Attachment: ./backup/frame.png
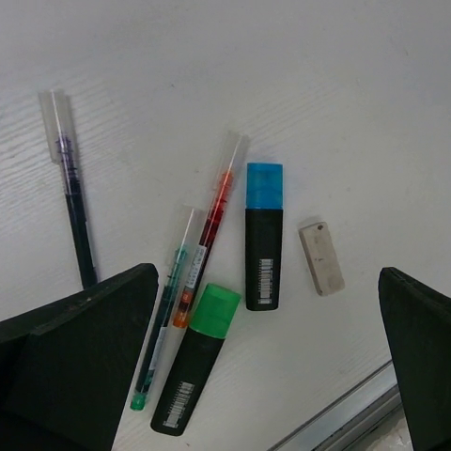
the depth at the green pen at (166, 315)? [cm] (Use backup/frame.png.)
24.7
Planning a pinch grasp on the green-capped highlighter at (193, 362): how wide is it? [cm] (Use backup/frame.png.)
2.5
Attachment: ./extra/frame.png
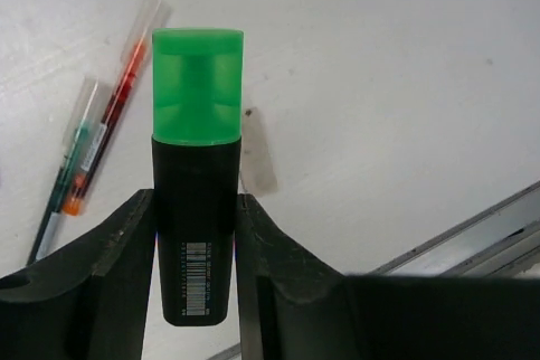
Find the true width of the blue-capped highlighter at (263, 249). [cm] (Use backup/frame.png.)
2.6
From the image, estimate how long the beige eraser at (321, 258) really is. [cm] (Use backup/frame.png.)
5.6
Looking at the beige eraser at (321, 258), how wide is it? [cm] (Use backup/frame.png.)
2.2
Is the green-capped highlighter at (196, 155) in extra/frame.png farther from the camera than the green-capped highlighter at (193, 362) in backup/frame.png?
no
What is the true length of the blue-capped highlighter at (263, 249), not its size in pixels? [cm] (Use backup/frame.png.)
10.3
